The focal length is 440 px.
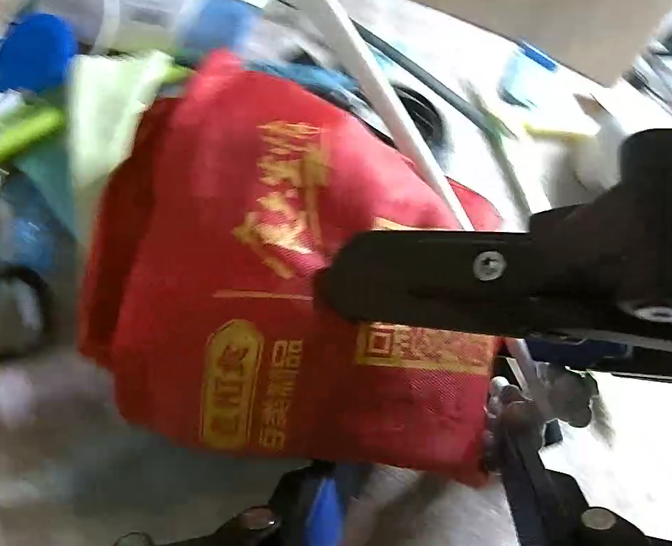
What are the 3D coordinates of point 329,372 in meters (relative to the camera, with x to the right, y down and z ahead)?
(-0.002, 0.021, 0.093)

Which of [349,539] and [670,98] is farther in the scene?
[670,98]

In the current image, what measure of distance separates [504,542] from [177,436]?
0.392 ft

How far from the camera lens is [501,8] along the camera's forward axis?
9.96 inches

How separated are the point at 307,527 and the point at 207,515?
0.061 meters

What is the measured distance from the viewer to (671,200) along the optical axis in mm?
40

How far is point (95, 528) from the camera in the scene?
10.9 centimetres

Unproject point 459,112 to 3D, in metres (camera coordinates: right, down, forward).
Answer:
(0.064, -0.089, 0.224)

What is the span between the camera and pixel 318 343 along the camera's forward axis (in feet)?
0.305

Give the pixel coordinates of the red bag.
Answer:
(257, 260)

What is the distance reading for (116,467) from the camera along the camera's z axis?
119 mm

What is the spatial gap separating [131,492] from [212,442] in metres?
0.053

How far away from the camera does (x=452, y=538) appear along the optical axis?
0.128 metres

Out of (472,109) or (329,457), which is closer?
(329,457)

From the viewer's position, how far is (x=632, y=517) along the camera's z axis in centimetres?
14.2

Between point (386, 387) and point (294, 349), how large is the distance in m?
0.022

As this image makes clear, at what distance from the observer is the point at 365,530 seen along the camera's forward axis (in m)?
0.125

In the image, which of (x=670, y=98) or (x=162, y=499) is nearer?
(x=162, y=499)
